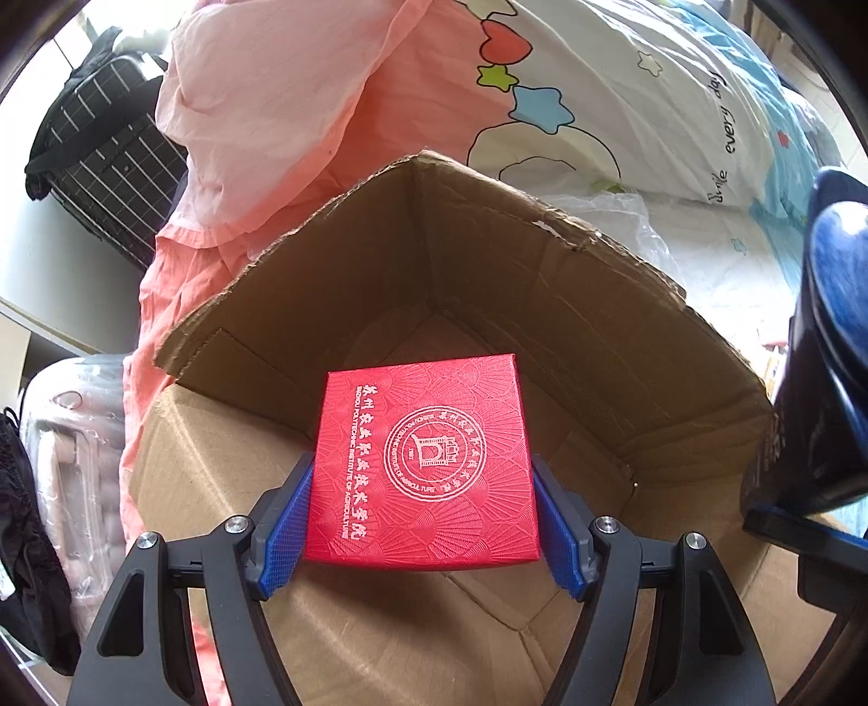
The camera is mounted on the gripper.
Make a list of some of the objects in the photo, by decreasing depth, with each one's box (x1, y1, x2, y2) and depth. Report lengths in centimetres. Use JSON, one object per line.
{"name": "clear plastic package", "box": [542, 191, 684, 285], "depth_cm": 24.9}
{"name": "clear plastic bag", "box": [500, 158, 684, 286], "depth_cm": 24.9}
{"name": "cardboard box", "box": [132, 153, 832, 706], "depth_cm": 16.8}

